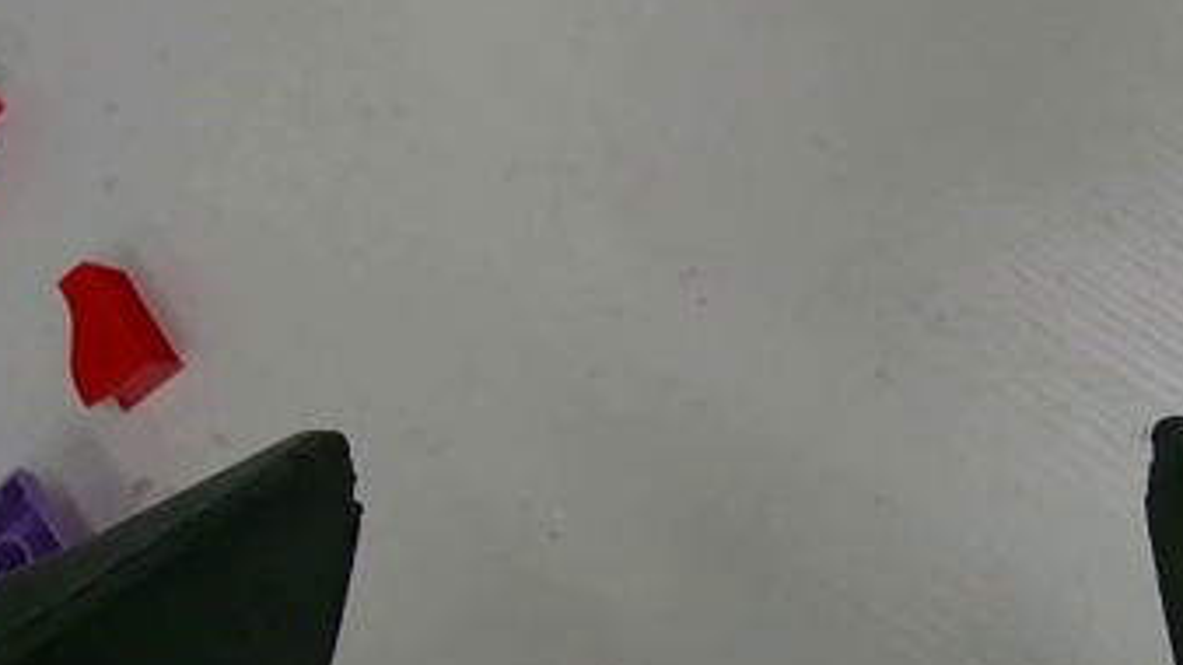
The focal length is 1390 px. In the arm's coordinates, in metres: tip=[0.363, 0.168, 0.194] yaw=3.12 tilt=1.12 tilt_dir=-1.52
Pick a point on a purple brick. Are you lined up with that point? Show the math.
Purple brick: at (15, 526)
Going straight down, the gripper lands at: (885, 538)
Gap right in the image ≈ -0.202 m
Gap up in the image ≈ 0.004 m
Image right, in the arm's axes = (cos(yaw), sin(yaw)) = (cos(3.12), sin(3.12)) = (-1.000, 0.022)
Image up, in the arm's axes = (-sin(yaw), cos(yaw)) = (-0.022, -1.000)
Move = gap right × image right + gap up × image up = -0.202 × (-1.000, 0.022) + 0.004 × (-0.022, -1.000) = (0.202, -0.008) m
Goal = tip + move = (0.363, 0.168) + (0.202, -0.008) = (0.565, 0.160) m
Distance to move = √(0.202² + (-0.008)²) = 0.202 m
Lined up (within 0.02 m)? 0.202 ≥ 0.02, so no
